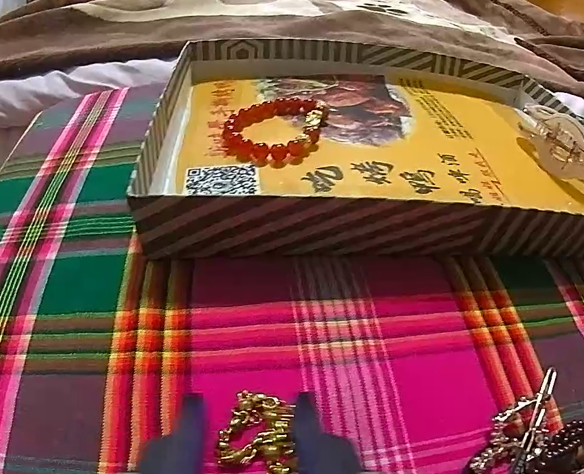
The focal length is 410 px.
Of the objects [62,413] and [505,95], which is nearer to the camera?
[62,413]

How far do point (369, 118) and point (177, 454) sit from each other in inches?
9.67

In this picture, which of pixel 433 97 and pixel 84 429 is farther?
pixel 433 97

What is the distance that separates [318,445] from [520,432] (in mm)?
78

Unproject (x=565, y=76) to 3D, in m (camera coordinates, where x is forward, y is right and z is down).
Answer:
(0.774, 0.672, -0.419)

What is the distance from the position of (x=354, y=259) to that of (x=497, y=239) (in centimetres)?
7.0

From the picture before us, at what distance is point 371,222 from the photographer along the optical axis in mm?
160

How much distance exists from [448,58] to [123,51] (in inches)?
16.56

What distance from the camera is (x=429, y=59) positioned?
0.336 meters

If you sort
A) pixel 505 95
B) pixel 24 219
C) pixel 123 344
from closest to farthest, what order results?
pixel 123 344 → pixel 24 219 → pixel 505 95

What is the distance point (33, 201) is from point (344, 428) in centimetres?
20.1

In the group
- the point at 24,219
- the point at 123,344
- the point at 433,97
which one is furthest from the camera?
the point at 433,97

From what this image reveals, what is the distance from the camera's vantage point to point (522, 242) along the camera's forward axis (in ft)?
0.578

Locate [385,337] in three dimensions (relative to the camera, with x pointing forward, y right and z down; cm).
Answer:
(14.7, 3.6, 3.7)

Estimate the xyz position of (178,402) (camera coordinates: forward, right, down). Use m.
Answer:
(0.121, -0.037, 0.054)

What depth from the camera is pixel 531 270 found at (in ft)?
0.596

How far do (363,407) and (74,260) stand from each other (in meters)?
0.138

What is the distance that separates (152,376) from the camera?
12.7cm

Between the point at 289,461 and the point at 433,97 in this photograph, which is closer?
the point at 289,461

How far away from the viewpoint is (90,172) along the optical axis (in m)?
0.219

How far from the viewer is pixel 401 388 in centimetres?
13.1

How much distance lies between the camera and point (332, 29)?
665mm

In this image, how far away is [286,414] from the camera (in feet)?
0.393
